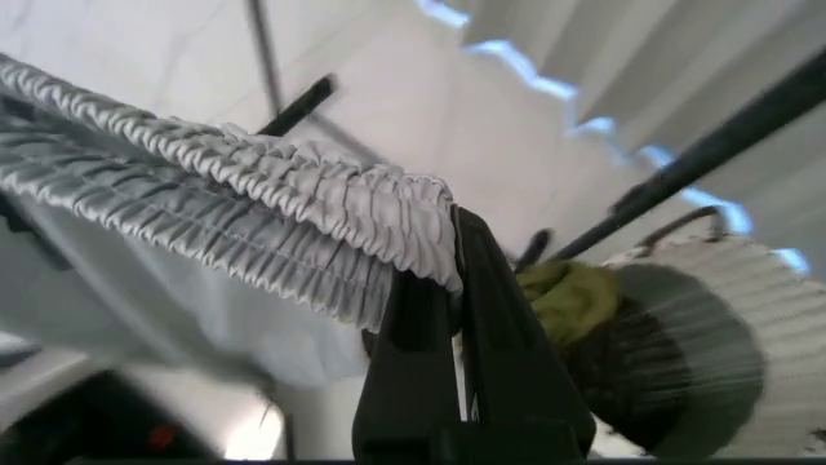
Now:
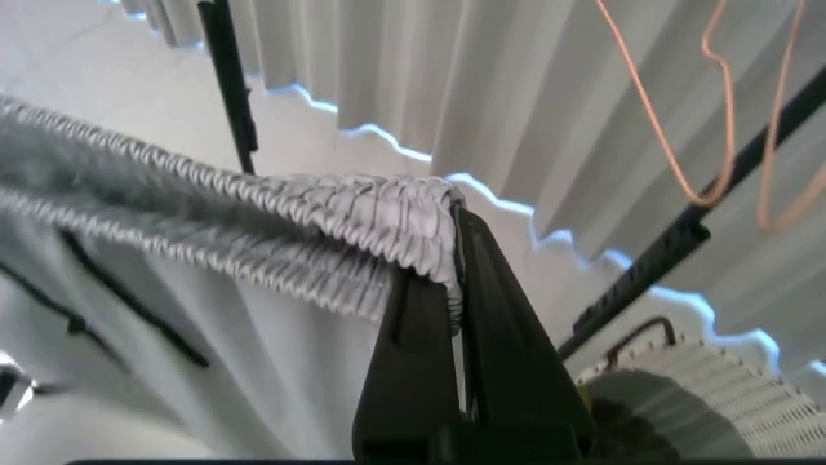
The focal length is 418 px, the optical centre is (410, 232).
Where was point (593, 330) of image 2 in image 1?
[637, 210]
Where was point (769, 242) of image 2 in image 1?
out of view
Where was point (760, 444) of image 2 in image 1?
[780, 354]
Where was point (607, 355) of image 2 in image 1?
[645, 242]
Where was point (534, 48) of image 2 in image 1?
out of view
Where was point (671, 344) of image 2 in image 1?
[714, 239]
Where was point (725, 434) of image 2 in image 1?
[743, 340]
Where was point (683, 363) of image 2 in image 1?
[719, 262]
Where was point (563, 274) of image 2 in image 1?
[594, 167]
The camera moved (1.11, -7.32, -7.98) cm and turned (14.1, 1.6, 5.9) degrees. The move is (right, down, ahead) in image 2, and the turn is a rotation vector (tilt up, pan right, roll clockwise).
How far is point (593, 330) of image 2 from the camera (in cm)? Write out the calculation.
Same point in image 1: (637, 210)
Lens distortion: small
Corrected for the turn = (637, 210) rotated by (-14.1, -1.6, -5.9) degrees = (626, 290)
Disparity in y = 290 - 330 = -40 px
Pixels from centre = 290 - 232 = 58 px
Depth = (focal length * move down - pixels from centre * move ahead) / disparity = (418 * (-7.32) - 58 * (-7.98)) / (-40) = (-3059.76 - (-462.84)) / (-40) = -2596.92 / (-40) = 64.9 cm
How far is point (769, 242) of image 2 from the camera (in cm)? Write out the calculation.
Same point in image 1: out of view, so can't triangulate
Depth by eye: about 104.3 cm
